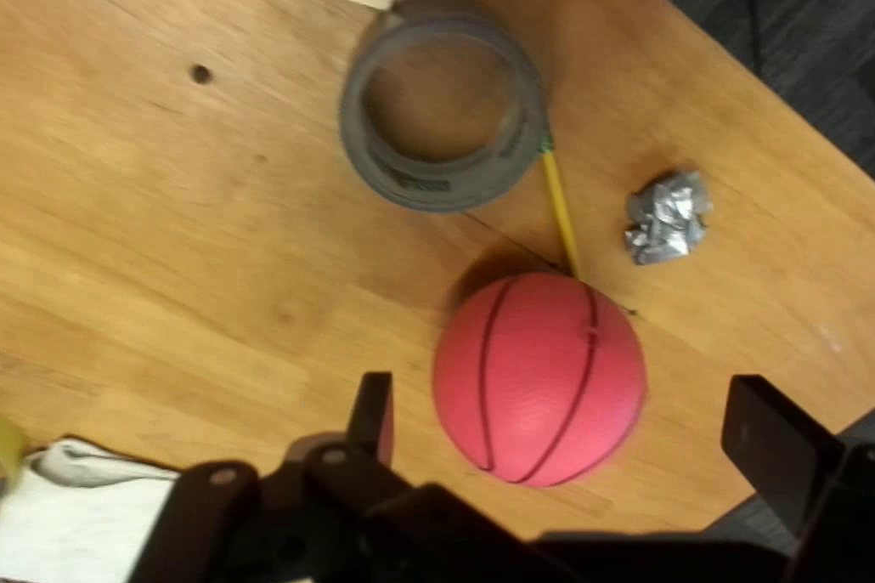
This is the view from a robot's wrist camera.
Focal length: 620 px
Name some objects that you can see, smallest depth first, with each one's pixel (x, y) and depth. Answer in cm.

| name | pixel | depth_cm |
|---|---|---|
| red mini basketball | [539, 379] | 29.8 |
| gray duct tape roll | [477, 179] | 30.9 |
| crumpled silver foil | [667, 214] | 34.3 |
| yellow pencil | [556, 189] | 34.4 |

